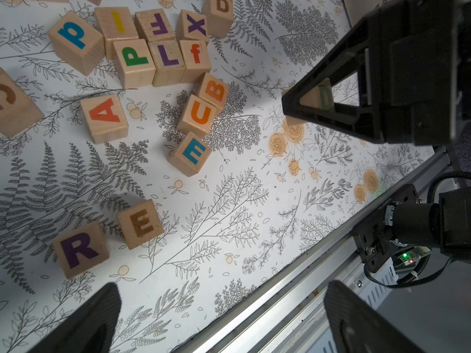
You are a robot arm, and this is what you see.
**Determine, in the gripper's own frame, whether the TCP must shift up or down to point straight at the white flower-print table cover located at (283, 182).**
down

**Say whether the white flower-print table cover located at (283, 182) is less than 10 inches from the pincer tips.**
yes

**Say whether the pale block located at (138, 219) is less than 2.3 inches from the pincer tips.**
no

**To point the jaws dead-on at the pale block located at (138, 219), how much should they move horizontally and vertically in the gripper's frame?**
2.7 inches left, 1.0 inches down

